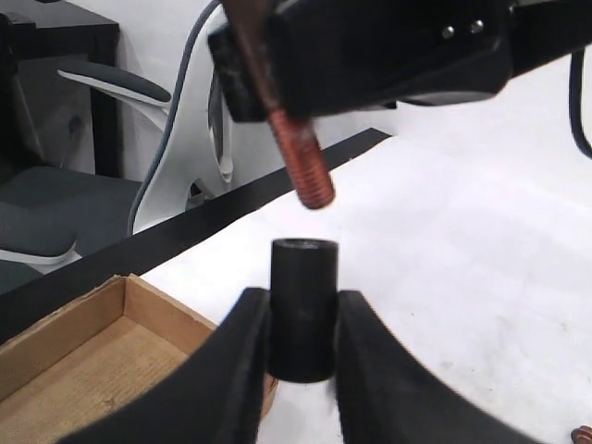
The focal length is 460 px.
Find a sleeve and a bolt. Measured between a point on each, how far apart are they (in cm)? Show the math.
Sleeve: pixel (302, 278), depth ≈ 11.1 cm
Bolt: pixel (304, 166), depth ≈ 10.2 cm
Offset in the image plane ≈ 2.7 cm
Depth offset = 11.1 - 10.2 = 0.9 cm
Distance = sqrt(offset in the image plane^2 + depth offset^2) = sqrt(2.7^2 + 0.9^2) = 2.8 cm
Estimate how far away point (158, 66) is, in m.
1.112
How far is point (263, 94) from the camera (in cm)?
9.5
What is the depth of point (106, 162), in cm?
128.9
